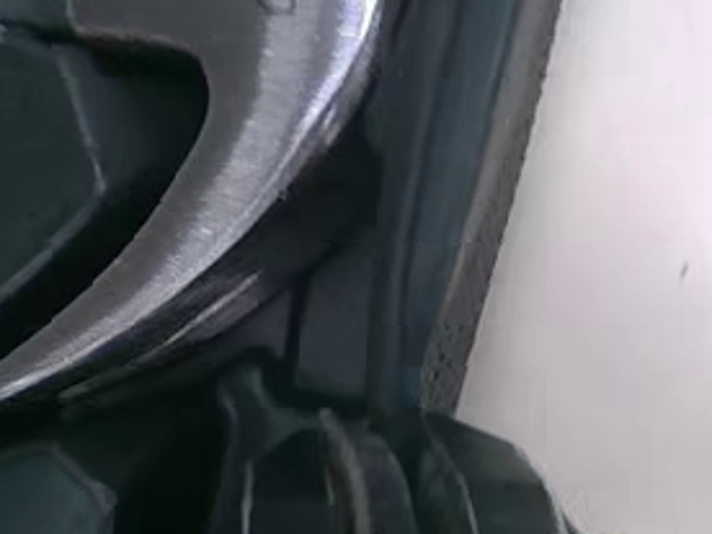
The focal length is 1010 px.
Quick one: depth of point (478, 318)?
Answer:
0.10 m
For this image, determine the depth of point (705, 212).
Answer:
0.10 m
Find the distance between the hammer at (225, 86) and the camera.
Answer:
0.09 m
How far does point (370, 163) sit from point (52, 300)?
Answer:
0.03 m
Point (76, 421) is how far from the camera?
Answer:
0.10 m
Estimate how far from the lens point (52, 300) is.
Answer:
0.10 m
Tell me the distance from the viewpoint to point (344, 117).
Answer:
0.09 m
Given 0.06 m, is point (370, 163) nearer the camera than that? Write 1 for yes and 0 for no.
Answer:
0
